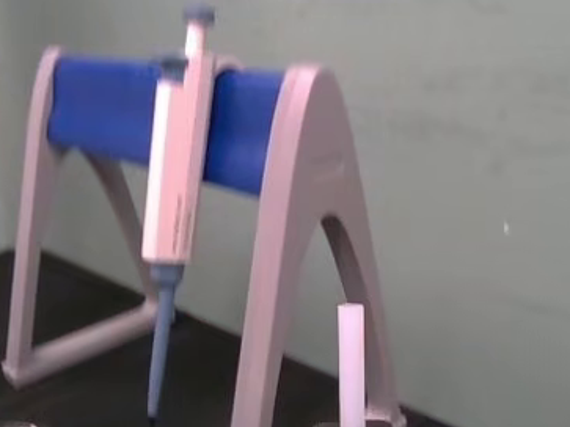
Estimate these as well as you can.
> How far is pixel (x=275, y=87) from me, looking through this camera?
33 cm
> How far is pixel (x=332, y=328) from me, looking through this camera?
88 cm
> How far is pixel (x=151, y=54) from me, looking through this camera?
99 cm
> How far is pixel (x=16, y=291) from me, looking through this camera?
53 cm
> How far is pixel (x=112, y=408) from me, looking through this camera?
50 cm
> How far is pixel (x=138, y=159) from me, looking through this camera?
43 cm
